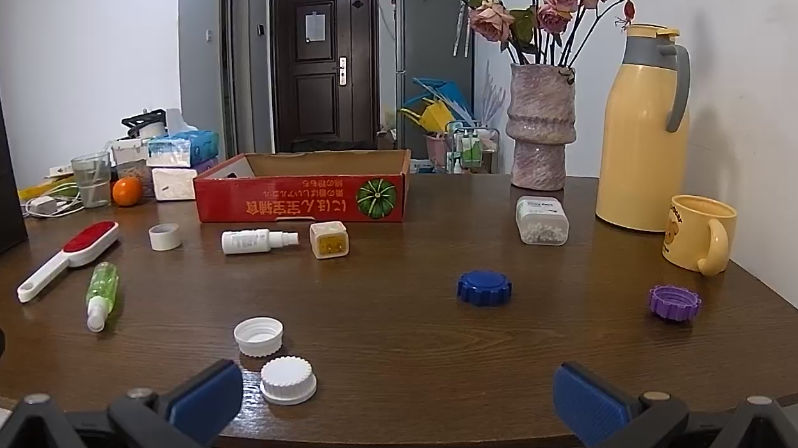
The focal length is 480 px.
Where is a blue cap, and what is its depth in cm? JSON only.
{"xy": [478, 286], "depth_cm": 46.4}
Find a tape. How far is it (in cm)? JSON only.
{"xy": [165, 237], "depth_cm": 60.3}
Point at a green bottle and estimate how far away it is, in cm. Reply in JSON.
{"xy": [101, 294], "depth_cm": 42.2}
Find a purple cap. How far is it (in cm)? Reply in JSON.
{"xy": [674, 303], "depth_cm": 40.6}
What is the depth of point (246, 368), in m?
0.361
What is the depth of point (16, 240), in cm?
64.0
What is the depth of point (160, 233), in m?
0.601
